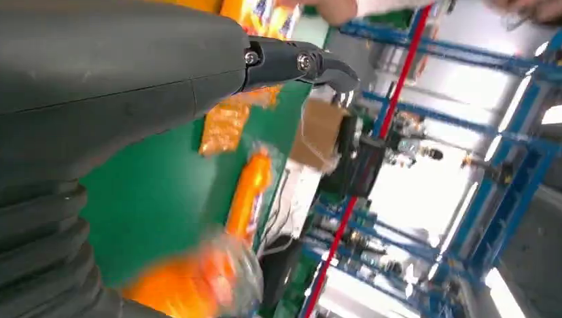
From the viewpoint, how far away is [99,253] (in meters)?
0.41

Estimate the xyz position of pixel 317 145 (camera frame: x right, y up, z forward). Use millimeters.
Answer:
(105, 38, 830)

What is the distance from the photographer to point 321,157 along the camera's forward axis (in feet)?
2.72

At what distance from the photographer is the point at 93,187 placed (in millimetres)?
360

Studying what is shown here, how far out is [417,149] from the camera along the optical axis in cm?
267.0

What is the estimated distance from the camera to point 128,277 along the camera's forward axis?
46.9 centimetres

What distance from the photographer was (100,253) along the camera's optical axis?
0.41 meters

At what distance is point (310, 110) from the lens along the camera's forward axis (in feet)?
2.71

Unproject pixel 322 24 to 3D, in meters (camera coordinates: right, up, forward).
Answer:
(0.104, 0.337, 0.724)

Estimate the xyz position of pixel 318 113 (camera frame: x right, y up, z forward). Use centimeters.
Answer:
(10.6, 12.9, 82.2)

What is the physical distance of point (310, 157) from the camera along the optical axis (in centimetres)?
84.0

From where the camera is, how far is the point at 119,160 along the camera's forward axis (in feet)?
1.25
